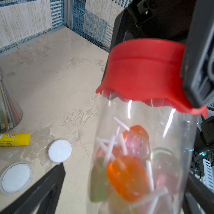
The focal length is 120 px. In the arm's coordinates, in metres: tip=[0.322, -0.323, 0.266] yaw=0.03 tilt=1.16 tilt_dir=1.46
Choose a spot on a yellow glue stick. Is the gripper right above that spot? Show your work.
Yellow glue stick: at (0, 140)
Going straight down, the gripper lands at: (88, 194)
Offset right in the image: about -0.203 m
Offset up in the image: about 0.083 m
Image right, in the arm's axes = (cos(yaw), sin(yaw)) = (cos(0.03), sin(0.03)) = (1.000, 0.030)
Image up, in the arm's axes = (-sin(yaw), cos(yaw)) = (-0.030, 1.000)
Move = offset right * image right + offset up * image up = -0.203 * (1.000, 0.030) + 0.083 * (-0.030, 1.000) = (-0.205, 0.077) m
New position = tip + move = (0.322, -0.323) + (-0.205, 0.077) = (0.117, -0.246) m
Distance to move = sqrt((-0.205)^2 + 0.077^2) = 0.219 m
Lined up (within 0.02 m)? 0.219 >= 0.02, so no
